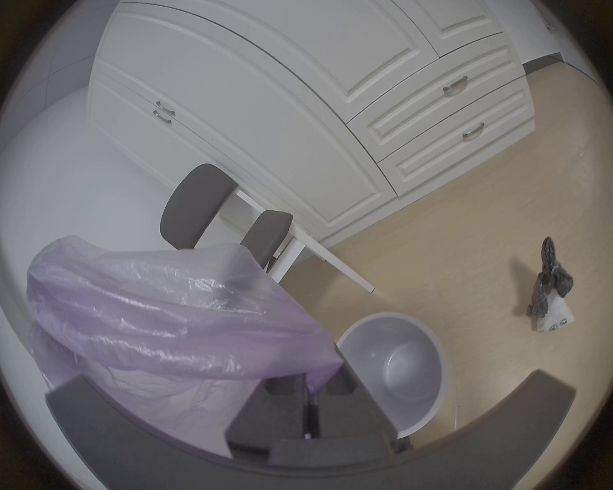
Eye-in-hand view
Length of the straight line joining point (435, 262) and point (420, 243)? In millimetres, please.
My estimate is 104 mm.
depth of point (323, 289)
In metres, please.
0.797 m or so.
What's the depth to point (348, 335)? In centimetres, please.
31.4 cm from the camera.
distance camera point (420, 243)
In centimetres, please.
I'd estimate 53.8 cm.
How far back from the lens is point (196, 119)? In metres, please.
Close to 0.463 m.
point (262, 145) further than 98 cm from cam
No.
